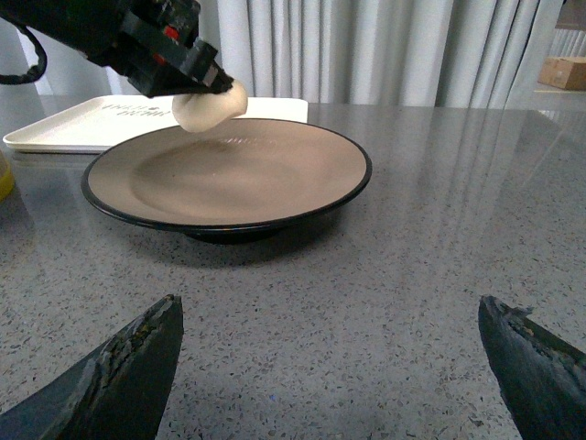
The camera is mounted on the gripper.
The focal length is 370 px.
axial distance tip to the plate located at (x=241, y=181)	23.5 cm
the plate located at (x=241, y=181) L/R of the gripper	Left
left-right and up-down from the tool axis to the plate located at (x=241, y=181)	5.7 cm to the left, 6.4 cm down
